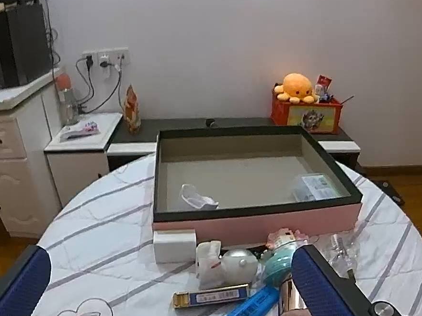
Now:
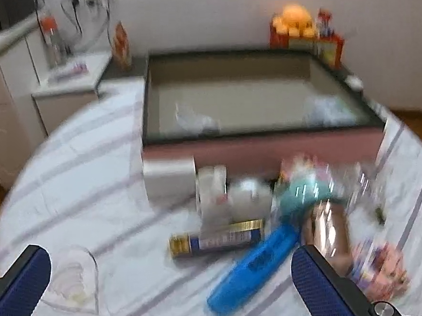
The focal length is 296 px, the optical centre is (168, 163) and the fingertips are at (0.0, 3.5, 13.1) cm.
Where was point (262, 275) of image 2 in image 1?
out of view
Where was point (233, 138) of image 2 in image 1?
[229, 212]
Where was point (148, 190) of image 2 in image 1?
[157, 255]
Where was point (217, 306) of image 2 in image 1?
out of view
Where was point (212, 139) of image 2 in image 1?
[211, 213]
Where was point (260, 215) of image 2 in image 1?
[247, 279]
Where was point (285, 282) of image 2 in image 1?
out of view
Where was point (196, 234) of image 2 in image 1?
[195, 292]
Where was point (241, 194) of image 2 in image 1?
[232, 262]
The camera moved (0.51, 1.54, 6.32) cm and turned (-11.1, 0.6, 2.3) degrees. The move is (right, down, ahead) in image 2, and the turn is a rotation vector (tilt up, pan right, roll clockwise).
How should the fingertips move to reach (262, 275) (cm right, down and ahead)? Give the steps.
Match in image 1: out of view, so can't triangulate
Estimated depth ≈ 20.5 cm
Right of the camera ≈ 7.2 cm
Down from the camera ≈ 8.6 cm
From the fingertips = (right, down, depth) − fingertips = (7.2, 8.6, 20.5) − (0.0, 3.5, 13.1) = (7.2, 5.1, 7.4) cm
Between the fingers? no
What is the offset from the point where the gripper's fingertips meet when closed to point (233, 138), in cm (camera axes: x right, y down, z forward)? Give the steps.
Match in image 1: (229, 212)
Lens distortion: too large to triangulate
Estimated depth ≈ 27.3 cm
Right of the camera = (x − centre x) × depth / focal length = (233 − 168) × 27.3 / 296 = 6.0 cm
Down from the camera = (y − centre y) × depth / focal length = (138 − 163) × 27.3 / 296 = -2.3 cm
From the fingertips = (right, down, depth) − fingertips = (6.0, -2.3, 27.3) − (0.0, 3.5, 13.1) = (6.0, -5.8, 14.2) cm
Between the fingers? no
